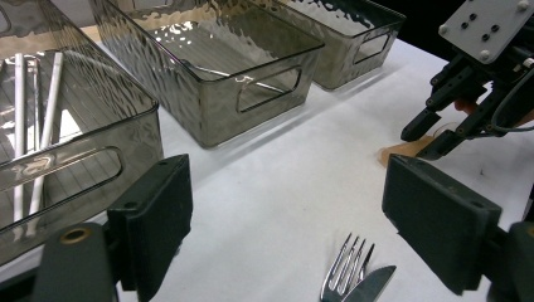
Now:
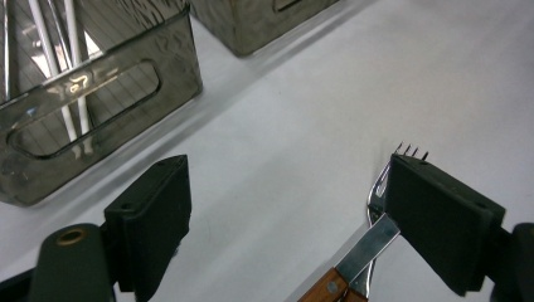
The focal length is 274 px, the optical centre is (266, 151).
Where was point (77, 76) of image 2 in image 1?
[40, 157]
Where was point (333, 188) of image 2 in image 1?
[285, 279]
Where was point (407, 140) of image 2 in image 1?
[356, 231]
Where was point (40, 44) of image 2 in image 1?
[14, 126]
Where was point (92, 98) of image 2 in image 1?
[51, 179]
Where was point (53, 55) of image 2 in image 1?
[23, 137]
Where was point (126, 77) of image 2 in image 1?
[91, 160]
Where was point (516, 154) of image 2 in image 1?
hidden
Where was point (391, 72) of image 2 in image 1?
[341, 167]
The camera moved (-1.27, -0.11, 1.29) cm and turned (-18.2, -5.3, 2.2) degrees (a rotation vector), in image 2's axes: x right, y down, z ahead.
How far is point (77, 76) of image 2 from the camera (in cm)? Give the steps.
Match in image 1: (40, 157)
Lens distortion: small
Without the rotation = (40, 157) rotated by (18.2, 5.3, -2.2) degrees = (71, 78)
Parallax in x = 71 − 77 = -6 px, too small to triangulate
Estimated depth ≈ 13.5 cm
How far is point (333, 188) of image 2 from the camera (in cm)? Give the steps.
Match in image 1: (285, 279)
Lens distortion: small
Without the rotation = (285, 279) rotated by (18.2, 5.3, -2.2) degrees = (311, 183)
Parallax in x = 311 − 333 = -22 px
Pixels from centre = 311 − 266 = 45 px
Depth = (focal length × move right − pixels from centre × move ahead) ÷ parallax = (274 × (-1.27) − 45 × 1.29) ÷ (-22) = (-347.98 − 58.05) ÷ (-22) = -406.03 ÷ (-22) = 18.5 cm
